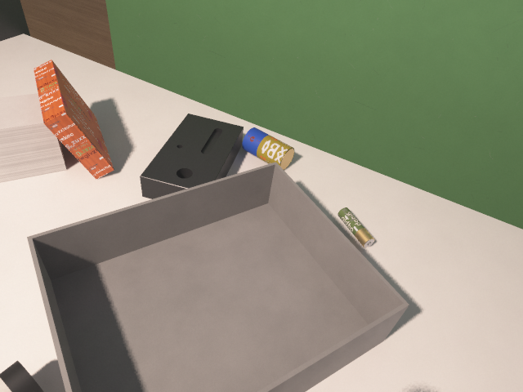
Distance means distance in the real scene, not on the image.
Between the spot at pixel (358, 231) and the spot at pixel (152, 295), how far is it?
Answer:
Approximately 22.2 cm.
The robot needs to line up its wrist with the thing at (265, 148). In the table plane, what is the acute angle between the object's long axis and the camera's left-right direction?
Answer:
Approximately 37 degrees.
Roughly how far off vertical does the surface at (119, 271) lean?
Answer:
Approximately 90 degrees.
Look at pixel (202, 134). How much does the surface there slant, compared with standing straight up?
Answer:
Approximately 90 degrees.
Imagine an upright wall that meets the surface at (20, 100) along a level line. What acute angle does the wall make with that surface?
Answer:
Approximately 90 degrees.
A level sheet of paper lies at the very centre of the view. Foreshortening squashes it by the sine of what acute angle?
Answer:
Approximately 43 degrees.
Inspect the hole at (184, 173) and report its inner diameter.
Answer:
Approximately 1.8 cm.
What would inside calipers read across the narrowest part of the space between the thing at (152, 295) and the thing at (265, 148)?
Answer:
Approximately 5.3 cm.
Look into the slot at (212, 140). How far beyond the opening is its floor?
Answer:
Approximately 0.5 cm.
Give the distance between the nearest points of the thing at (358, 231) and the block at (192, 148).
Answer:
Approximately 14.1 cm.
